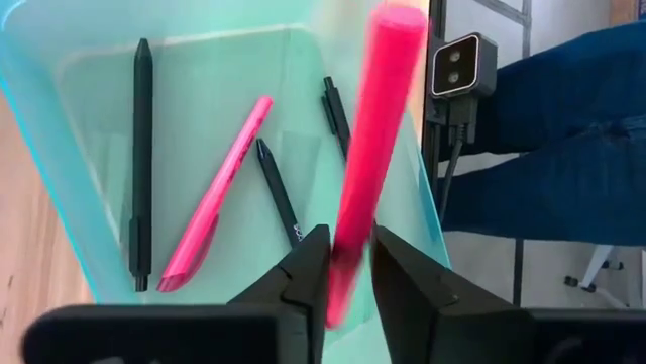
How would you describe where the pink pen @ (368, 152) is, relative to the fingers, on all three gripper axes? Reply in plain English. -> Getting the fingertips onto the pink pen @ (368, 152) requires moving 0.0 cm to the right, 3.6 cm up and 2.2 cm back.
